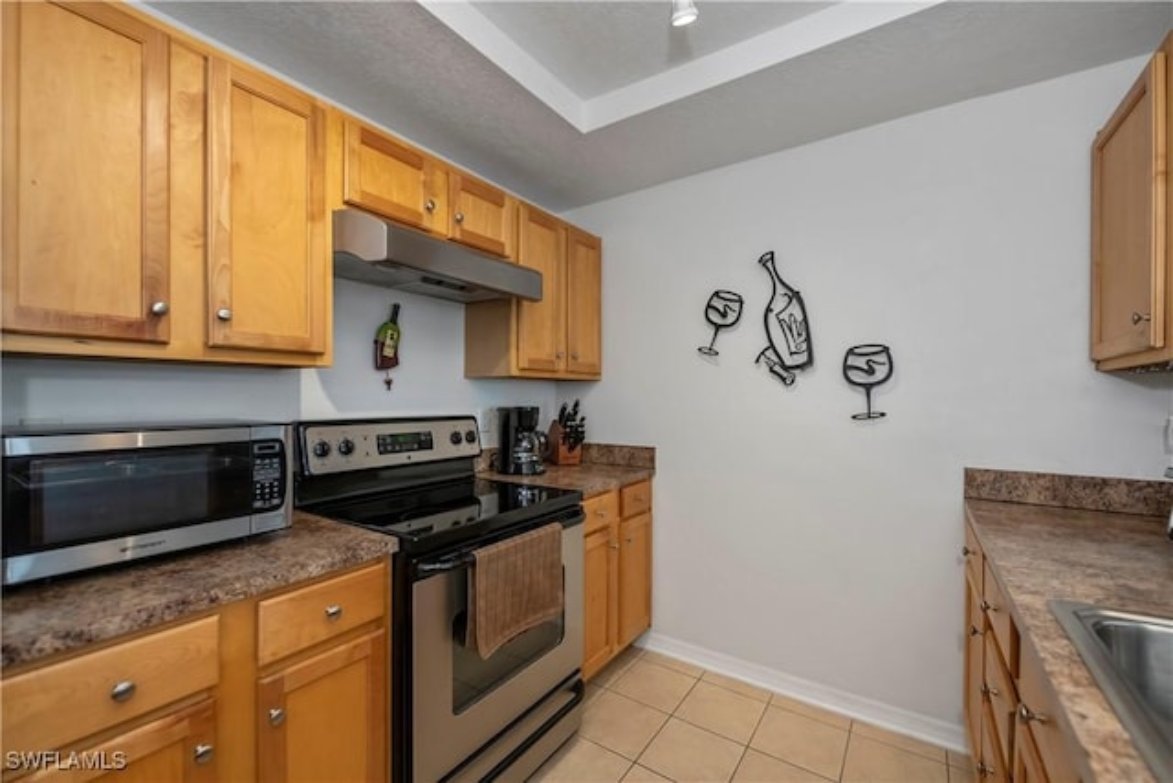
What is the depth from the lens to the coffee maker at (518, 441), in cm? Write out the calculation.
Edges: (520, 405), (520, 475)
Actual size parallel to the image plane ≈ 33.9 cm
Size in pixels = 475 - 405 = 70 px
Focal length ≈ 510 px
Distance from the camera = focal length * actual size / size in pixels = 510 * 33.9 / 70 = 247.0 cm
